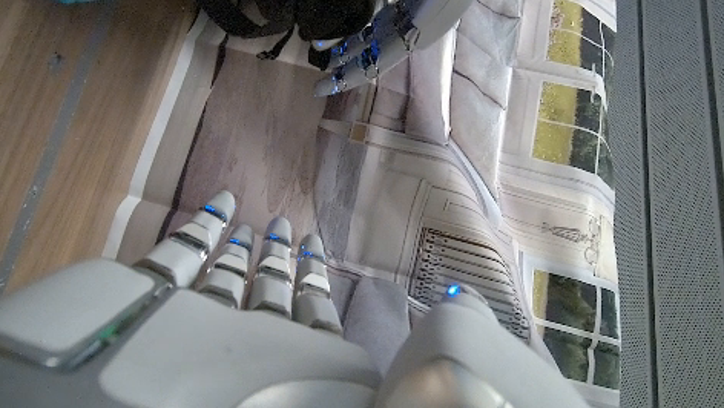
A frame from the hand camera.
The camera sees the spot at (x=394, y=177) at a depth of 51.9 centimeters.
The scene depth at the spot at (x=691, y=399) is 111.5 centimeters.
The difference in camera distance, the spot at (x=565, y=114) minus the spot at (x=276, y=166), is 23.7 centimeters.
Of the spot at (x=200, y=144) and the spot at (x=536, y=83), the shallower in depth is the spot at (x=200, y=144).
The estimated depth of the spot at (x=575, y=336) from the camera is 65.8 centimeters.
The actual distance between the spot at (x=276, y=166) and the spot at (x=575, y=336) is close to 60.5 centimeters.
